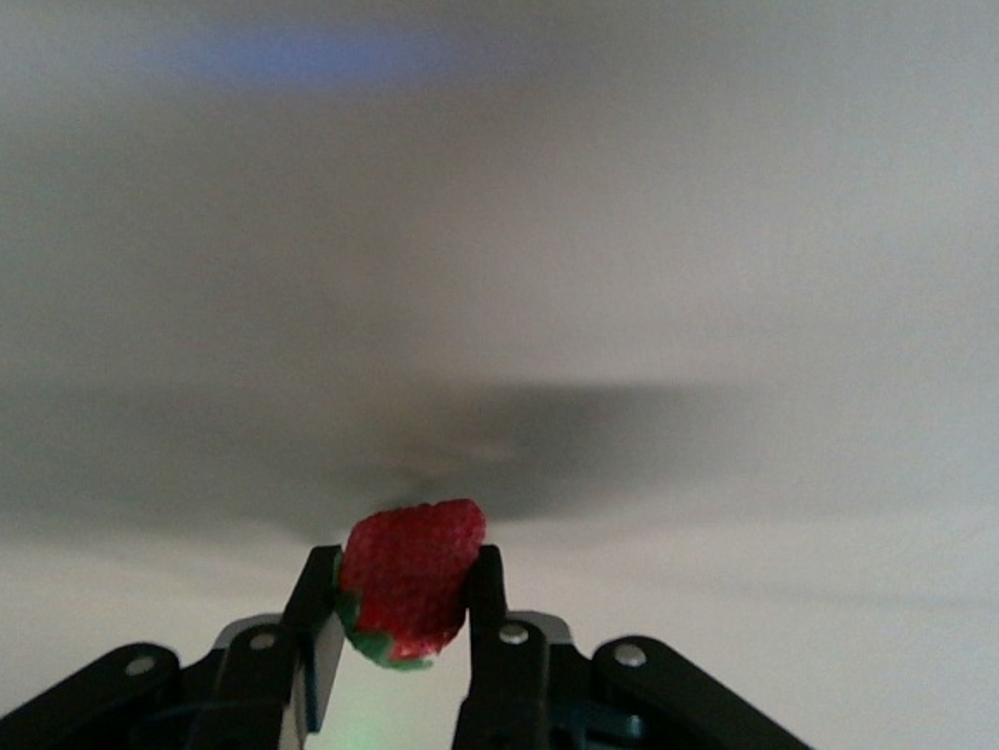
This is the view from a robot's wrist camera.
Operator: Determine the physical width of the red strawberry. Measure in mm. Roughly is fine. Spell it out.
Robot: twenty-seven millimetres
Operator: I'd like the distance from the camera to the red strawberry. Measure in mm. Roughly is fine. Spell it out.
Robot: one hundred forty-two millimetres
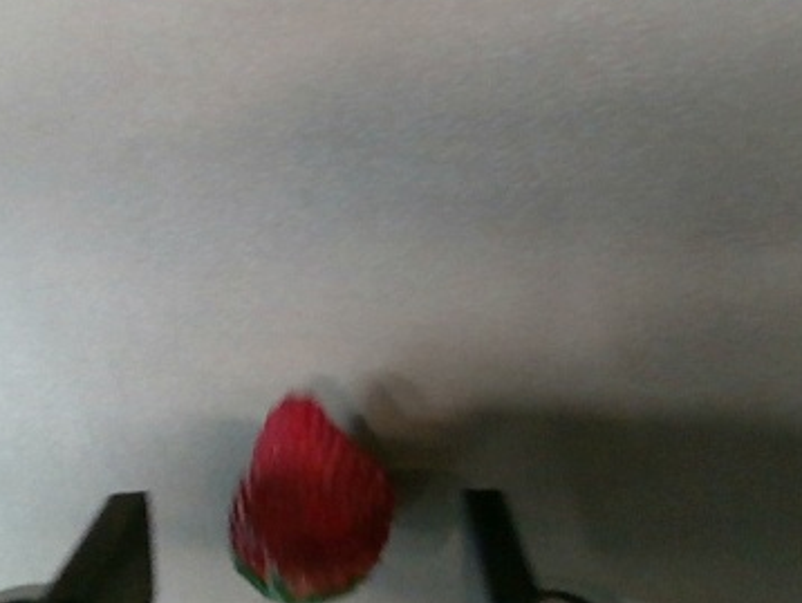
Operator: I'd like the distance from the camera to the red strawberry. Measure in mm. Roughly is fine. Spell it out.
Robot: one hundred fifty-six millimetres
